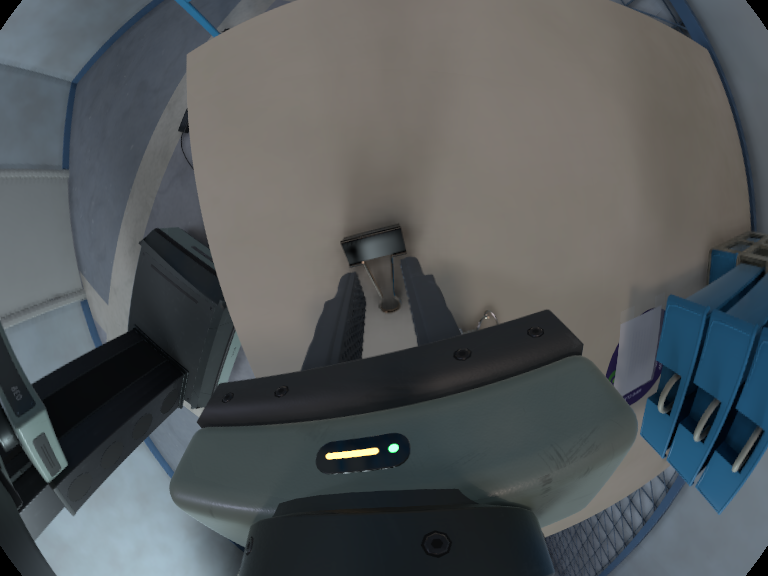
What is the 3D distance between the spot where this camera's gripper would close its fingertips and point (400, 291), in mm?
25

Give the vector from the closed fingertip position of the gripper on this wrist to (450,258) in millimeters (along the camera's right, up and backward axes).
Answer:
(49, 17, -13)

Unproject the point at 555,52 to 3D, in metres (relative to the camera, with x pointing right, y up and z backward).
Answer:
(0.155, 0.213, -0.153)

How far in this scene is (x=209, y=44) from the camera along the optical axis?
158 millimetres

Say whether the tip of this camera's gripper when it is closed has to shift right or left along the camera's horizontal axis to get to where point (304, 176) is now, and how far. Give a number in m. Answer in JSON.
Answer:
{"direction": "left", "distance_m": 0.058}

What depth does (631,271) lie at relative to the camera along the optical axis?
19.4 cm

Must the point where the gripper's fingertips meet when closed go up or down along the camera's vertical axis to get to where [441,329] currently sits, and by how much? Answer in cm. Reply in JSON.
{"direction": "down", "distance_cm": 1.9}

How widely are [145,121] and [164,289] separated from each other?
3.081ft

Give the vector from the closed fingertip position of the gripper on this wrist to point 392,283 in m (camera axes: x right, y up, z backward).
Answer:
(0.007, -0.001, -0.012)

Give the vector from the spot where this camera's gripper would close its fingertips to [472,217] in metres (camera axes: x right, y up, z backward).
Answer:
(0.065, 0.047, -0.006)

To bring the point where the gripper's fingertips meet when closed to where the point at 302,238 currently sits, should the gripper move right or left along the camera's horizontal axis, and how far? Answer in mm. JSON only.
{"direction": "left", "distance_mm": 60}

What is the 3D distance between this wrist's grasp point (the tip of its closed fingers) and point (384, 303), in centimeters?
2.7

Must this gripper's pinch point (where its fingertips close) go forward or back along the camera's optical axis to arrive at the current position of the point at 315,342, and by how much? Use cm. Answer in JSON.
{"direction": "back", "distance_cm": 7.3}

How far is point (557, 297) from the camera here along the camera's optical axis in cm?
20.2

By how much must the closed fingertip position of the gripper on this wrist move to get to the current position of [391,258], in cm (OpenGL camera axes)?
(0.6, 1.6, -0.6)

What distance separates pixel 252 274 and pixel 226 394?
0.490 ft

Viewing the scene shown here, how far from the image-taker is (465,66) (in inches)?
6.46

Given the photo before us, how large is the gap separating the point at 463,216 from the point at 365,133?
0.094 m
